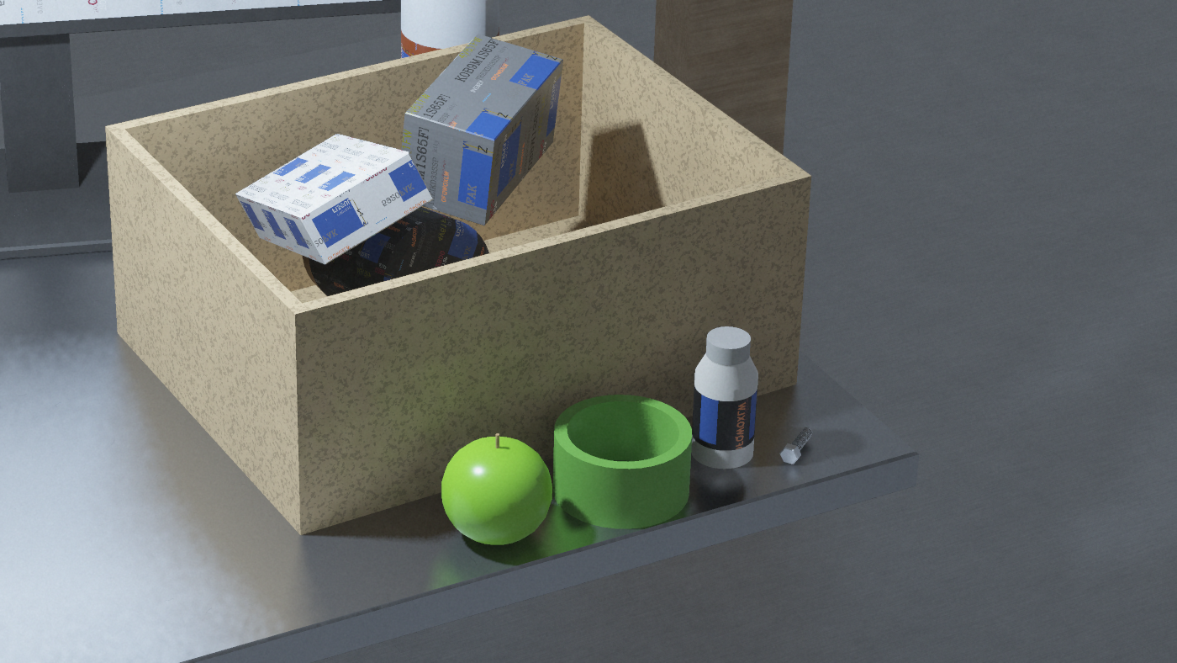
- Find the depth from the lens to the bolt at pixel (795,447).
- Roughly 2.14 meters from the viewpoint.
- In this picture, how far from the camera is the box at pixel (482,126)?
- Approximately 2.15 meters.
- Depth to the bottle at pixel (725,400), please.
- Around 2.11 meters.
